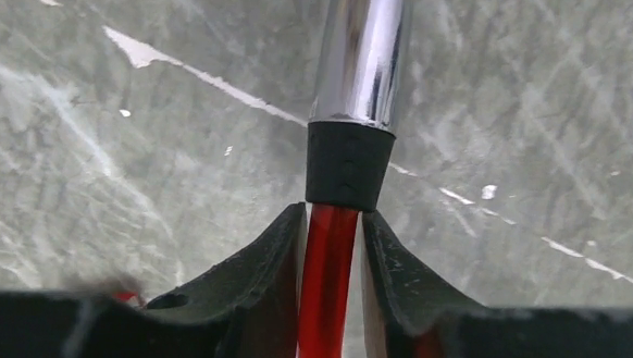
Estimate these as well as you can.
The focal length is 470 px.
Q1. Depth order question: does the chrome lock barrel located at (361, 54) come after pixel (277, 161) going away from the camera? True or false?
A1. False

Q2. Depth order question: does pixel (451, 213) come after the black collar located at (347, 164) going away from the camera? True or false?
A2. True

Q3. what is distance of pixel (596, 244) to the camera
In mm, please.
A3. Roughly 220 mm

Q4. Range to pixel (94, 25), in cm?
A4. Roughly 18.9 cm

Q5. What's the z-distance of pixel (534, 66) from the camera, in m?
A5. Roughly 0.192 m

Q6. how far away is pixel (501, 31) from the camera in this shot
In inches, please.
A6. Roughly 7.4 in

